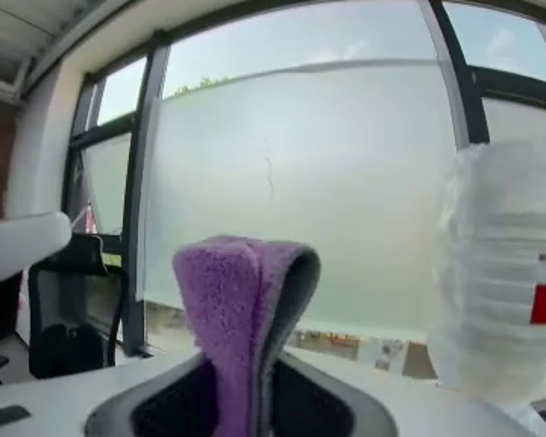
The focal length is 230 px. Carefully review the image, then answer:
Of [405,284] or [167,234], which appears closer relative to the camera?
[405,284]

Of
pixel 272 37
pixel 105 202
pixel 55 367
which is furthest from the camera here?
pixel 105 202

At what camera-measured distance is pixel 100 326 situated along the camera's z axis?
2.445 ft

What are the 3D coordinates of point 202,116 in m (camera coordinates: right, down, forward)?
(-0.378, -0.574, 1.181)

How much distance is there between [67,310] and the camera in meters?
0.711

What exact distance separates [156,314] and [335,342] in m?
1.040

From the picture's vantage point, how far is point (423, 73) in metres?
0.851

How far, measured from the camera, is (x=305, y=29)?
1.049m

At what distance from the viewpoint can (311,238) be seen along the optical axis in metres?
0.953

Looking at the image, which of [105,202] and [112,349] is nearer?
[112,349]

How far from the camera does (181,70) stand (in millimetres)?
1295

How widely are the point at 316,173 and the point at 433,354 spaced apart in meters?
0.767

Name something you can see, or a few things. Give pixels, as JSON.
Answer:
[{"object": "cloth", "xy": [228, 310]}]

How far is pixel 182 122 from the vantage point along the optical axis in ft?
4.014

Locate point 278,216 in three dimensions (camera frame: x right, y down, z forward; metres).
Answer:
(0.024, -0.010, 1.006)

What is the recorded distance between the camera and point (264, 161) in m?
1.046

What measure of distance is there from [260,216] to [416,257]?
0.668 metres

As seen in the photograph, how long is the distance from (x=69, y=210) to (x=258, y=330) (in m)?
2.130
